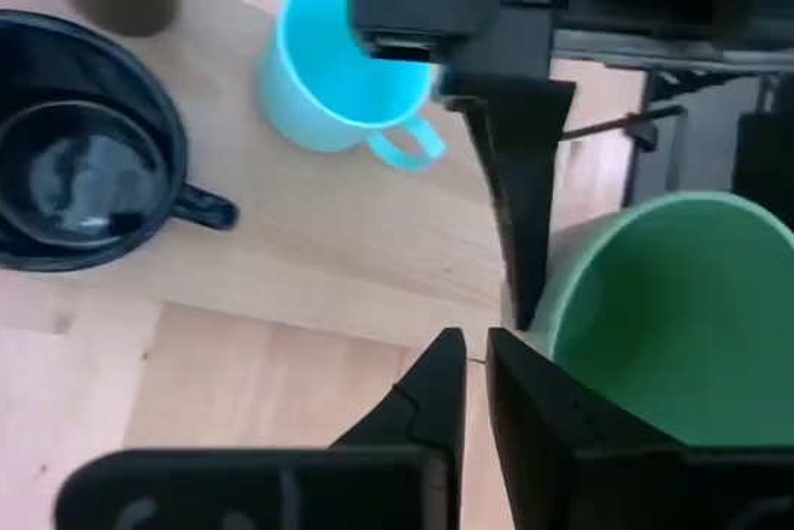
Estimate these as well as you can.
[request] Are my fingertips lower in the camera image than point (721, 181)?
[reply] Yes.
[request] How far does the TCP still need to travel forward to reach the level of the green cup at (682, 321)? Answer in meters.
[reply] 0.048 meters.
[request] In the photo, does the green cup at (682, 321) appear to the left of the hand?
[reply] No.
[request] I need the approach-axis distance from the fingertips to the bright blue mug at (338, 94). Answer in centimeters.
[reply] 25.5 centimeters.
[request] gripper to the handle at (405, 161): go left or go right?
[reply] Left.
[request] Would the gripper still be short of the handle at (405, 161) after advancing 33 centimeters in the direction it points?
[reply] No.
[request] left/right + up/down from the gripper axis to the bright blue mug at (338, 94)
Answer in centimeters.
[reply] 7.7 centimeters left and 5.7 centimeters up.
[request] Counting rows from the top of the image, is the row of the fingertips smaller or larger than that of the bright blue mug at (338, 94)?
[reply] Larger.
